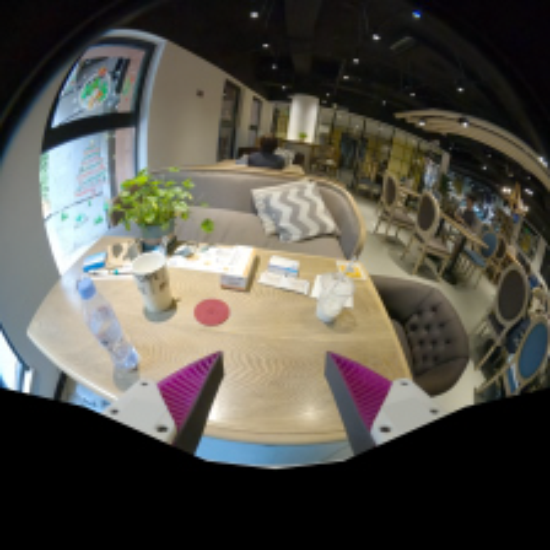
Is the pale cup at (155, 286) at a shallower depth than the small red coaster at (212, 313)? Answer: Yes
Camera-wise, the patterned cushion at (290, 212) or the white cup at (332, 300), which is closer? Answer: The white cup is closer to the camera.
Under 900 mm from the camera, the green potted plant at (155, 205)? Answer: Yes
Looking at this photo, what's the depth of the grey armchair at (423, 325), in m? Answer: About 0.780 m.
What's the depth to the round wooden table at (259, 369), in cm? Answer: Its depth is about 40.6 cm.
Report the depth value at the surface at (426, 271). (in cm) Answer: Maybe 234.8 cm.
